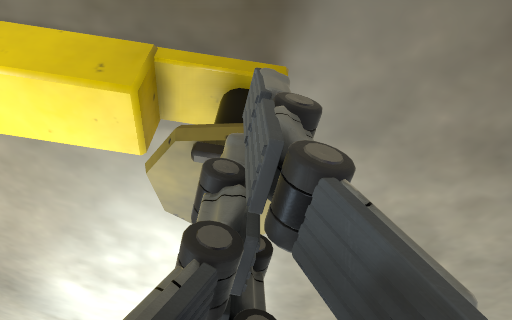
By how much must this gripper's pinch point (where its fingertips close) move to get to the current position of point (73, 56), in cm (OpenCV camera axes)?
(-16.2, -10.0, 21.2)

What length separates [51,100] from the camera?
0.356 m

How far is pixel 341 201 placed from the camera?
0.070 meters

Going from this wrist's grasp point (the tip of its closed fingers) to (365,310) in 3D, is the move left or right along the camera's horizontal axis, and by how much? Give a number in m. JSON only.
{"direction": "right", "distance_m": 0.023}

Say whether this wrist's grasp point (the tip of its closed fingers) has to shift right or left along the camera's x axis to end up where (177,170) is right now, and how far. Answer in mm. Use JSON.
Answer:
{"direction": "left", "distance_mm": 58}

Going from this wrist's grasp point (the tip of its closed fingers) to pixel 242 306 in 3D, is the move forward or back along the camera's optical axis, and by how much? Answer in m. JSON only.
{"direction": "back", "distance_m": 0.032}

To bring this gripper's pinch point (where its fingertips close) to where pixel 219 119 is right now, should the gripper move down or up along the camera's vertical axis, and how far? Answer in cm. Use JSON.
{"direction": "up", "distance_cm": 4.3}

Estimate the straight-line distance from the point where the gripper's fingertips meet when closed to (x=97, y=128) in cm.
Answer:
27.4

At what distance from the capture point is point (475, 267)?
71.2 cm

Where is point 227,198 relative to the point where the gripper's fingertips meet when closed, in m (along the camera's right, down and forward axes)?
(-0.003, 0.005, -0.034)

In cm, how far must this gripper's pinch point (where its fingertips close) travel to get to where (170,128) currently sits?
41.5

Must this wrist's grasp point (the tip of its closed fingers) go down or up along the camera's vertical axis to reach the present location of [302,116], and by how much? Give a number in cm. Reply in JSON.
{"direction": "up", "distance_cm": 1.8}

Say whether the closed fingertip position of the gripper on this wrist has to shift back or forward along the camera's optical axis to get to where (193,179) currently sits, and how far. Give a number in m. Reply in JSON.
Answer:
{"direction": "forward", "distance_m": 0.171}

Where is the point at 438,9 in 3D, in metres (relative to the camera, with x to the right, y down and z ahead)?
(0.178, -0.147, 0.383)

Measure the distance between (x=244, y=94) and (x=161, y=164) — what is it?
0.382ft

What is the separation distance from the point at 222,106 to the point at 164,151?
0.098 metres

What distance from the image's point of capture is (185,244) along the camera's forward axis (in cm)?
8.9

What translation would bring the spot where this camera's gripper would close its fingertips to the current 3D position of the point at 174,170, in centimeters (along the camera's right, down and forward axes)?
(-6.0, 0.3, 16.6)

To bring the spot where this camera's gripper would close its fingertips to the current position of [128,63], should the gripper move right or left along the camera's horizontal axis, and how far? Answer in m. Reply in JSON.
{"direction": "left", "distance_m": 0.112}

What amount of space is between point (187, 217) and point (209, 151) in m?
0.105
